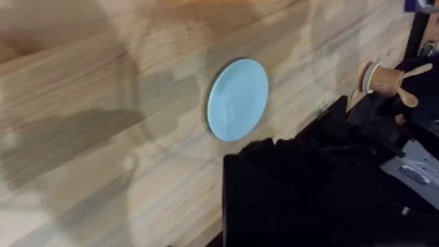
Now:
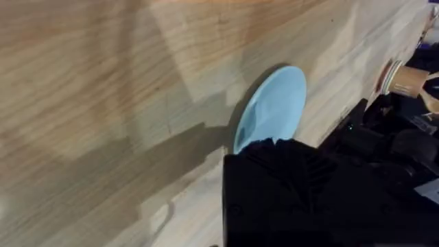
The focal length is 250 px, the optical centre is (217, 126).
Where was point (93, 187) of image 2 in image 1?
[113, 122]
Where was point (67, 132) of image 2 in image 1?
[100, 85]
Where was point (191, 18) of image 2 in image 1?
[168, 26]
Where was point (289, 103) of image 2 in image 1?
[253, 88]
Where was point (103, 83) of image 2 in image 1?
[119, 60]
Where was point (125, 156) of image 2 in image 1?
[131, 106]
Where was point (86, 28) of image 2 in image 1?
[111, 31]
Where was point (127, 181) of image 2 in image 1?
[133, 123]
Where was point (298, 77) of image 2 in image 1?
[255, 69]
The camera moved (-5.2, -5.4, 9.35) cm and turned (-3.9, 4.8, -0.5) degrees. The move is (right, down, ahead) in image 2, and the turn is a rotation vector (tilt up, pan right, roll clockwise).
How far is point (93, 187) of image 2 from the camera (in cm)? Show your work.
In image 1: (113, 122)
Lens distortion: small
Without the rotation = (113, 122) rotated by (3.9, -4.8, 0.5) degrees = (87, 103)
Parallax in y = 103 − 187 = -84 px
Pixels from centre = 103 − 126 = -23 px
Depth = (focal length × move down − pixels from centre × move ahead) ÷ parallax = (250 × (-5.4) − (-23) × 9.35) ÷ (-84) = (-1350 − (-215.05)) ÷ (-84) = -1134.95 ÷ (-84) = 13.5 cm
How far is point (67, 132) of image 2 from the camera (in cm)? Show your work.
In image 1: (100, 85)
Lens distortion: small
Without the rotation = (100, 85) rotated by (3.9, -4.8, 0.5) degrees = (72, 64)
Parallax in y = 64 − 132 = -68 px
Pixels from centre = 64 − 126 = -62 px
Depth = (focal length × move down − pixels from centre × move ahead) ÷ parallax = (250 × (-5.4) − (-62) × 9.35) ÷ (-68) = (-1350 − (-579.7)) ÷ (-68) = -770.3 ÷ (-68) = 11.3 cm
